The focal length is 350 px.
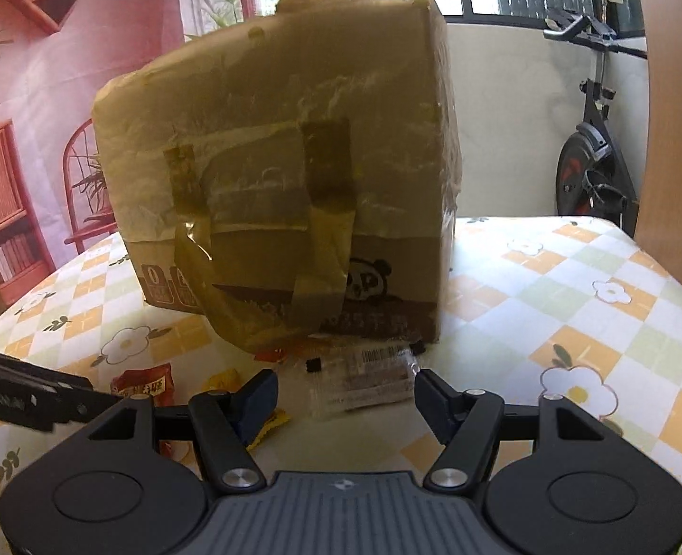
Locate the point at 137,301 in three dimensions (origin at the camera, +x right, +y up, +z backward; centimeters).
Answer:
(-21.5, -2.4, -33.1)

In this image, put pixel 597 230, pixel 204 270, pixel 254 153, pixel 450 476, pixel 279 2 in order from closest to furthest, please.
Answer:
pixel 450 476
pixel 279 2
pixel 254 153
pixel 204 270
pixel 597 230

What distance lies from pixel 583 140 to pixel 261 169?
4.018 feet

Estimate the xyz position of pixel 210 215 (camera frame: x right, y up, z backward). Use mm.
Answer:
(-88, 42, -226)

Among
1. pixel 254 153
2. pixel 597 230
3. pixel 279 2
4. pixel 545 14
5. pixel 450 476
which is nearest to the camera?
pixel 450 476

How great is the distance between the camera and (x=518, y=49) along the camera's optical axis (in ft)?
3.616

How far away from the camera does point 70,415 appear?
0.127 meters

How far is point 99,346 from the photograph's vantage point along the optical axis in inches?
10.46

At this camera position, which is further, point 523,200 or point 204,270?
point 523,200

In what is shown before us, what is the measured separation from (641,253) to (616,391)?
0.244 metres

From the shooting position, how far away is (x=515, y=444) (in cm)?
13.6

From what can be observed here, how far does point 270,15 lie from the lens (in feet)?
0.488

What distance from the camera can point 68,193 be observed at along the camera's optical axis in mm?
776

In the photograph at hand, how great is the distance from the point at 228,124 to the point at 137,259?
17.0 cm

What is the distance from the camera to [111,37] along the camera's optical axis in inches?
28.21

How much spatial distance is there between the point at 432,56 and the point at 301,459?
21.0cm

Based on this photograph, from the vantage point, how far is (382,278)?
0.210 metres

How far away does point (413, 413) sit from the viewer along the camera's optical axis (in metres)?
0.180

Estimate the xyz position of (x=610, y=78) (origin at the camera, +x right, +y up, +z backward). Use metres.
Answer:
(1.019, 0.766, -0.887)

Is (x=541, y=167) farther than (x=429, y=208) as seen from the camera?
Yes

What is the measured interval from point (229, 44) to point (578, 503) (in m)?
0.228

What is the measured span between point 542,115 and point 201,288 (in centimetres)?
153.5

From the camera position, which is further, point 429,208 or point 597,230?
point 597,230
